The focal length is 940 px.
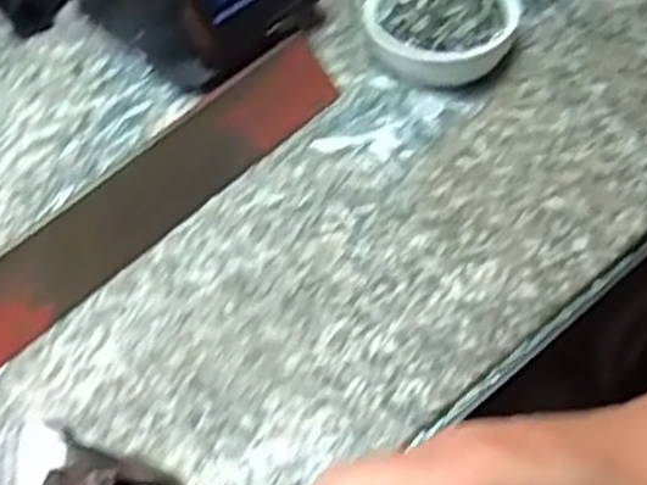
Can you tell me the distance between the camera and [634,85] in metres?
0.466

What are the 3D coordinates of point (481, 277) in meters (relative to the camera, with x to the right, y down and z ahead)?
(0.068, 0.015, 0.400)

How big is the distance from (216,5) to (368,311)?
0.171 m

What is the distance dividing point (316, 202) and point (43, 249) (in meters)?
0.120

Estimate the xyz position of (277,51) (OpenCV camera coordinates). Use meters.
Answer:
(-0.021, -0.089, 0.455)

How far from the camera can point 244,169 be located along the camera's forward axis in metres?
0.447

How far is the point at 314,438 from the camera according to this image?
35.7 centimetres

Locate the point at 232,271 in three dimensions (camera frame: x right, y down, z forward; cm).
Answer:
(-3.9, 1.3, 41.1)

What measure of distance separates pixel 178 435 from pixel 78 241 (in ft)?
0.330

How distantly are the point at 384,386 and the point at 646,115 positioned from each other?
197 mm

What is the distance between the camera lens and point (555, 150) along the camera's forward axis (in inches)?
17.52

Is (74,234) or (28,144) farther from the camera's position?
(28,144)

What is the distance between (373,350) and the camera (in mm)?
381

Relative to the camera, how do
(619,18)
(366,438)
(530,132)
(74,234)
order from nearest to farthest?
(366,438) → (74,234) → (530,132) → (619,18)

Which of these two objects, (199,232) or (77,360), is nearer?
(77,360)

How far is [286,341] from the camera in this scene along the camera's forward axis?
0.386m

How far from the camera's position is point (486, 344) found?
0.379 meters

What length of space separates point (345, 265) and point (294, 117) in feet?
0.298

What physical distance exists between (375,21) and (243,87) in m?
0.079

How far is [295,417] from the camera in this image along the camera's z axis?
363 millimetres

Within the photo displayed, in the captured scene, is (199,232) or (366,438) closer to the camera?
(366,438)

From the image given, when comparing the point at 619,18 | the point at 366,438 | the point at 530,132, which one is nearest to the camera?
the point at 366,438

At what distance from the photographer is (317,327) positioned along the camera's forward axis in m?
0.389
